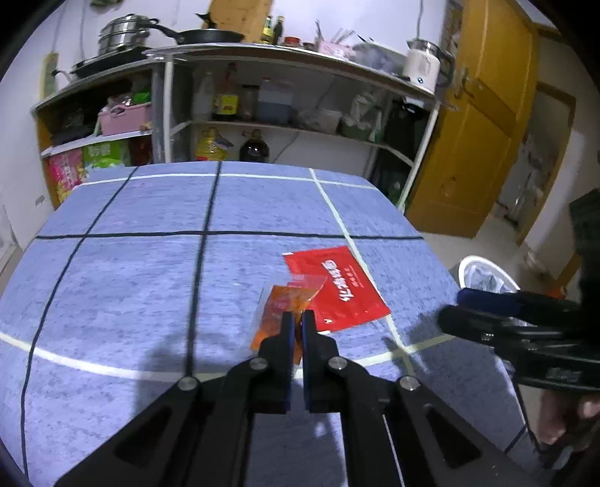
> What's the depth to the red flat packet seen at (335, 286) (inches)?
8.2 in
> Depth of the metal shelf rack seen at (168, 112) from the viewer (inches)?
22.9 in
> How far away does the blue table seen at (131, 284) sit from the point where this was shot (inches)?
6.5 in
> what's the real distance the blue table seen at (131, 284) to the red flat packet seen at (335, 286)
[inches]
7.4 in
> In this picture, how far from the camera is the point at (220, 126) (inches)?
37.4 in
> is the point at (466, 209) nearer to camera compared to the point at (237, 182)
no
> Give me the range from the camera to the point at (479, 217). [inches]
48.1 in
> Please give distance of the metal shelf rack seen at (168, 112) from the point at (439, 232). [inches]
59.7 in
